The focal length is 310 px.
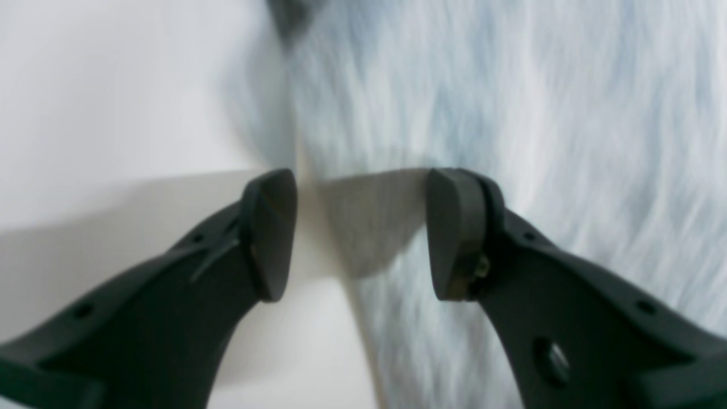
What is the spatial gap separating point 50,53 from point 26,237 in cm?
7.3

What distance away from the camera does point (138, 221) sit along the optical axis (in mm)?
125

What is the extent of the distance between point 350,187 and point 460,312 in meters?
0.08

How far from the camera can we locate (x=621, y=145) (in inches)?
5.45

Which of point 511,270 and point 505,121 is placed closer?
point 511,270

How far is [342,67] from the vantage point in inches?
4.89

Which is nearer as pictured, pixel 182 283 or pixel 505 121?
pixel 182 283

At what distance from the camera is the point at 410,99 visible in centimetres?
12.8

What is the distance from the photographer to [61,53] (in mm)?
115

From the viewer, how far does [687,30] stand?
5.26 inches

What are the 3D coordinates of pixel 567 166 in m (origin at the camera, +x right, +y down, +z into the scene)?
(0.089, -0.019, 0.138)

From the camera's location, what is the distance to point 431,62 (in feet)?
0.42

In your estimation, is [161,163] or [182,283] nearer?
[182,283]

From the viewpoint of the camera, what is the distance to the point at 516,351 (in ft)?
0.27

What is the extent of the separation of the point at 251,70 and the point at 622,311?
135 millimetres

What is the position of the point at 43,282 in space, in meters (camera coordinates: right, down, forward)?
(-0.135, 0.031, 0.125)

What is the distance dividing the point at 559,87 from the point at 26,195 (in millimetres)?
224

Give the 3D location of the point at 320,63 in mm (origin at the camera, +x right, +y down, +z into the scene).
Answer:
(-20, -58, 123)

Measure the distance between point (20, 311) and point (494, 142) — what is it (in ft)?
0.70

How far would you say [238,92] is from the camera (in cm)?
12.2

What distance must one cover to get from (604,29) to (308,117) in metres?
0.13
